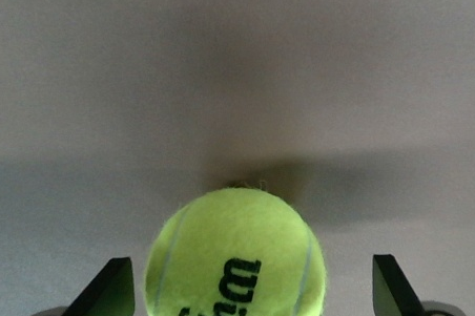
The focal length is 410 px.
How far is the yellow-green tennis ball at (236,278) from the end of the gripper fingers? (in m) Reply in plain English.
The gap from the gripper tips to the yellow-green tennis ball at (236,278) is around 0.038 meters.

